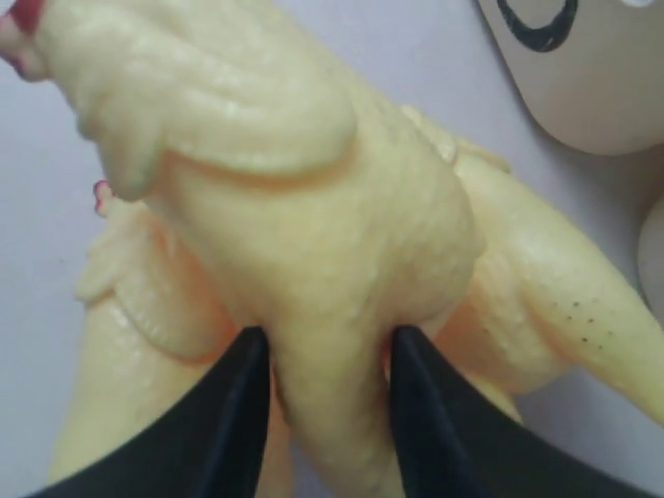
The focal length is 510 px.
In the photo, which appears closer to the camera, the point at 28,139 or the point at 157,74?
the point at 157,74

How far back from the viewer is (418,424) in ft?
0.277

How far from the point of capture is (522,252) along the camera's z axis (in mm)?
176

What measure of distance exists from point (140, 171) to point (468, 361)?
0.140 metres

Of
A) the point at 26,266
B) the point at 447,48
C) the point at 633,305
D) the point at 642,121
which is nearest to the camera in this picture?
the point at 633,305

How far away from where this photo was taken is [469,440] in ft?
0.235

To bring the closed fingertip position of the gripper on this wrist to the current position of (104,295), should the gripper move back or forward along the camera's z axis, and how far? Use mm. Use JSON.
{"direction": "forward", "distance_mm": 24}

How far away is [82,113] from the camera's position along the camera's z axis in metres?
0.094

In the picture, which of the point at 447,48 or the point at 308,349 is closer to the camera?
the point at 308,349

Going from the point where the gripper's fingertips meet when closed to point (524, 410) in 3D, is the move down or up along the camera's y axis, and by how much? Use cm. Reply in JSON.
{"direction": "down", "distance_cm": 5.4}

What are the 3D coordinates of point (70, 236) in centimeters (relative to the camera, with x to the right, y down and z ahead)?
(-12.1, 0.4, 24.0)

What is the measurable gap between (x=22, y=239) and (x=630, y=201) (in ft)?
0.979

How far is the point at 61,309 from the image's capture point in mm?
234

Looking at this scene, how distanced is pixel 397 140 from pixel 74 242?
0.613 feet

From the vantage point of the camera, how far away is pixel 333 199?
102mm

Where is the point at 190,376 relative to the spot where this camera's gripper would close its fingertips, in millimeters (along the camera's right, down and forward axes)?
(-37, 8, 19)

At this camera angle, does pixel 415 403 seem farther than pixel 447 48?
No

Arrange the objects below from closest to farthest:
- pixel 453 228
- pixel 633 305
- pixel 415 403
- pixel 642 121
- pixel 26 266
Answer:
pixel 415 403, pixel 453 228, pixel 633 305, pixel 642 121, pixel 26 266

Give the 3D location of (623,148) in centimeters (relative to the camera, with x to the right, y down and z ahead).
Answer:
(13.8, -3.7, 24.3)

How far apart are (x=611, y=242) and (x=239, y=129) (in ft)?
0.762

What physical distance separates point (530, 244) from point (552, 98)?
0.093 meters

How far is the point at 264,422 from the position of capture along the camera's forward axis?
0.317 ft

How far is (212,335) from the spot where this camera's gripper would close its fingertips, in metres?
0.041

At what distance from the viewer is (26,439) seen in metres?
0.224

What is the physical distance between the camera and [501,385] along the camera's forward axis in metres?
0.190

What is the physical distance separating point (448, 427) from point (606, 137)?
205 millimetres

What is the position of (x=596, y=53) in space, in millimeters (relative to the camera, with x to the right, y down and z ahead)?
(101, -66, 196)
